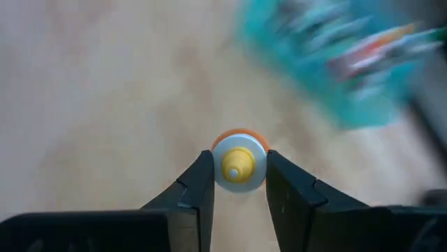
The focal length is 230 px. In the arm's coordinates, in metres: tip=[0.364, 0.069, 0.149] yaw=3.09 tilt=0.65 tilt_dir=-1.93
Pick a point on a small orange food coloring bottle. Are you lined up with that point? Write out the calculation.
Small orange food coloring bottle: at (239, 166)
Spot straight below the gripper: (244, 163)
Offset right in the picture ≈ -0.007 m
Offset up in the picture ≈ -0.002 m
Picture right, in the arm's axes = (cos(yaw), sin(yaw)) = (cos(3.09), sin(3.09)) = (-0.999, 0.052)
Picture up, in the arm's axes = (-sin(yaw), cos(yaw)) = (-0.052, -0.999)
Move = offset right · picture right + offset up · picture up = -0.007 · (-0.999, 0.052) + (-0.002) · (-0.052, -0.999) = (0.007, 0.002) m
New position = tip + move = (0.364, 0.069) + (0.007, 0.002) = (0.371, 0.071) m
Distance to move = √(0.007² + 0.002²) = 0.007 m
Lined up (within 0.02 m)? 0.007 < 0.02, so yes
